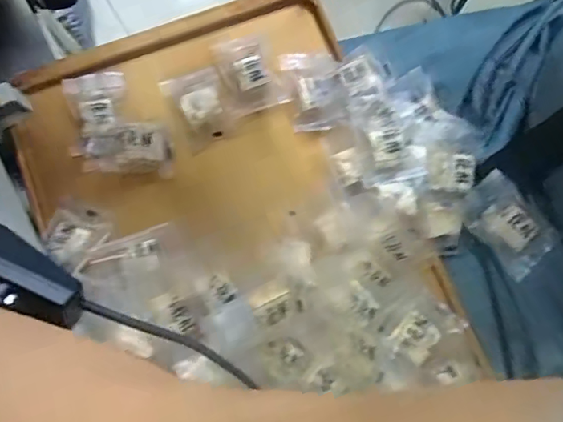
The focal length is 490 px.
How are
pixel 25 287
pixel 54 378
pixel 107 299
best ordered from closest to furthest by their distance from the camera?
1. pixel 54 378
2. pixel 25 287
3. pixel 107 299

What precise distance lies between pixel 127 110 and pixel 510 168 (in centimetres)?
33.5

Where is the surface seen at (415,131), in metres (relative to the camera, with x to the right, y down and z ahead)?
(0.118, -0.072, 0.433)

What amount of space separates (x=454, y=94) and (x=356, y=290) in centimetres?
19.9

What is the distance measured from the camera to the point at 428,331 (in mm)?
411

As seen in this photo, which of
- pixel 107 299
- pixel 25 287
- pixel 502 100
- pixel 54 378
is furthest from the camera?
pixel 502 100

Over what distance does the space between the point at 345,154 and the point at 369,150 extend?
0.021m

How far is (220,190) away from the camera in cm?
44.0

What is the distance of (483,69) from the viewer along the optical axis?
435mm

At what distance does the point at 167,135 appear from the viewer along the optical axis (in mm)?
424

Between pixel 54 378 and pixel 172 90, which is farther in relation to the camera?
pixel 172 90

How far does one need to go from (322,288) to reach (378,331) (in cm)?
6.2

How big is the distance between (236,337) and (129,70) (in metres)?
0.262

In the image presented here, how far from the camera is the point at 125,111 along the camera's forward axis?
1.392ft

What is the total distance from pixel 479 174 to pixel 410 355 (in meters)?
0.159

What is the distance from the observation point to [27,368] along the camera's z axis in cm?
17.8

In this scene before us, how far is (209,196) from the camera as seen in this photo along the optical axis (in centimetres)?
43.8

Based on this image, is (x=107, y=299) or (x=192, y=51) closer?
(x=107, y=299)

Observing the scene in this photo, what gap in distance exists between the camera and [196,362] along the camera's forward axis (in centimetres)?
38.7

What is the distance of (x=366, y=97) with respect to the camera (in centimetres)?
42.5

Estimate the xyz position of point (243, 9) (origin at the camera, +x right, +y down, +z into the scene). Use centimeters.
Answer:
(-3.7, -19.6, 45.0)

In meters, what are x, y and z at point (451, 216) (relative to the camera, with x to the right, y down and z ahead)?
(0.143, 0.003, 0.423)
